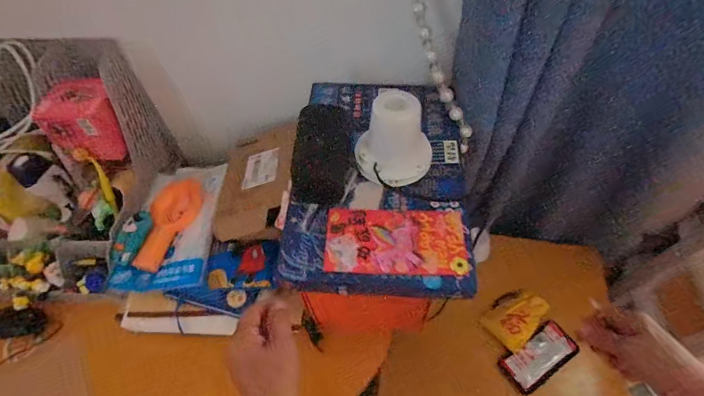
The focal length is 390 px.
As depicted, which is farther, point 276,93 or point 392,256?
point 276,93

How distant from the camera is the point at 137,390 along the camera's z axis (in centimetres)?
58.6

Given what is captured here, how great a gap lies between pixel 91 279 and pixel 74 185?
145 millimetres

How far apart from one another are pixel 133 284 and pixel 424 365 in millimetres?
672

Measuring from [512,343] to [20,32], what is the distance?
3.370 feet

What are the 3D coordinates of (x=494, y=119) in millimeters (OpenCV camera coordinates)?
(215, -119, 590)

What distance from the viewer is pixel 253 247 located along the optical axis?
1.904 ft

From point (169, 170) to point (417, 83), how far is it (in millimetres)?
463

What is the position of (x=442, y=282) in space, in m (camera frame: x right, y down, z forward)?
(0.101, 0.094, 0.436)

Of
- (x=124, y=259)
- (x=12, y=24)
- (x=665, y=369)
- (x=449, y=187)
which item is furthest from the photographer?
(x=12, y=24)

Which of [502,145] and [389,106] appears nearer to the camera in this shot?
[389,106]

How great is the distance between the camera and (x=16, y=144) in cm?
57.8

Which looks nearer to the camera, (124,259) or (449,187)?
(449,187)

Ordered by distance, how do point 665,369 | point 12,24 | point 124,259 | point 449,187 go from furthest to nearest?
1. point 12,24
2. point 124,259
3. point 449,187
4. point 665,369

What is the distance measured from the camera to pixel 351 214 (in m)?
0.49

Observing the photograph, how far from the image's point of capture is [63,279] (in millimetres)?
581

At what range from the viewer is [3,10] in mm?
645

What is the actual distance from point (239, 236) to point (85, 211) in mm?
245

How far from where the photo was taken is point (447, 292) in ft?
1.43

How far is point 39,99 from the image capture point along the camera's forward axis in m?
0.56

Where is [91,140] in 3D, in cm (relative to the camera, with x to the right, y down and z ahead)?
(-39.0, -8.6, 58.5)

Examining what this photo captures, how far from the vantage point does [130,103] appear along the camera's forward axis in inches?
24.09

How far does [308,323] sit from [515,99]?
446mm
